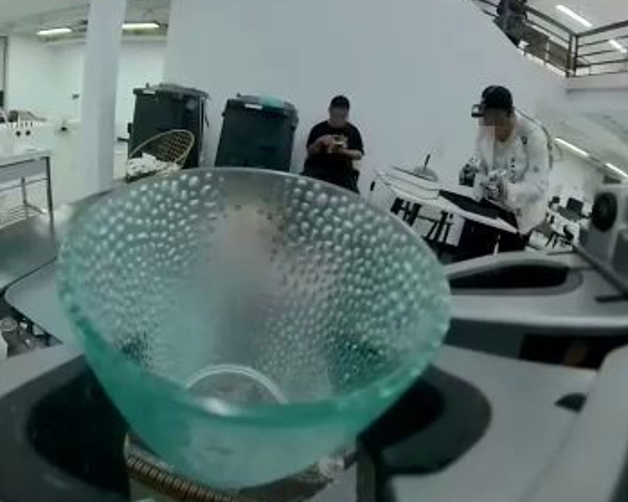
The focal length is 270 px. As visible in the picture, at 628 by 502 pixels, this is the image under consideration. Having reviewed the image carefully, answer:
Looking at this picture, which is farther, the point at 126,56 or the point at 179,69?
the point at 126,56

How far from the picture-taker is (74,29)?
2.74 m

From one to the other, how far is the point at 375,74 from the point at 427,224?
1.59m

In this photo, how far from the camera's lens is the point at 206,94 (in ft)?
6.77

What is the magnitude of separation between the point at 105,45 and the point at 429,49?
9.675 ft

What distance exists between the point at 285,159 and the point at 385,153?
1.13m

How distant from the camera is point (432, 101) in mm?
2428

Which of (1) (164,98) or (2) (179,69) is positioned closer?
(1) (164,98)

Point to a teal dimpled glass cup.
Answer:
[254,306]

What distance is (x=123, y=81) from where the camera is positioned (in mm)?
4004

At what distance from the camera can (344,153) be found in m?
2.38

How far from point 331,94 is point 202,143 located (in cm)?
137.6

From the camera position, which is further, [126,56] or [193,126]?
[126,56]

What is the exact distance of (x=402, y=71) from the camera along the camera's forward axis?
230.6cm

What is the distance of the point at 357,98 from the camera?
7.923 ft

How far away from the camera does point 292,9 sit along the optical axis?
2.02m

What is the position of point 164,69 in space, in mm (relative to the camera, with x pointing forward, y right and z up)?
(2208, -1520, 1971)

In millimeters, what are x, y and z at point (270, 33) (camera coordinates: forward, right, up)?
(2117, -296, 2091)
